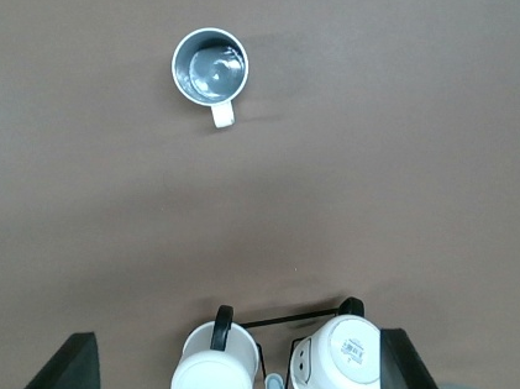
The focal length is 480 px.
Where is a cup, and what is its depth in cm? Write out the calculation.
Position in the image: (216, 367)
Endpoints: (182, 357), (252, 380)
Size in the image = sqrt((252 - 182)**2 + (380 - 357)**2) = 74 px
Actual size ~ 8.1 cm
Distance = focal length * actual size / size in the image = 480 * 8.1 / 74 = 52.5 cm
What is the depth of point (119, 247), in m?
0.64
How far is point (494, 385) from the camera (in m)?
0.67
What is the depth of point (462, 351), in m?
0.66
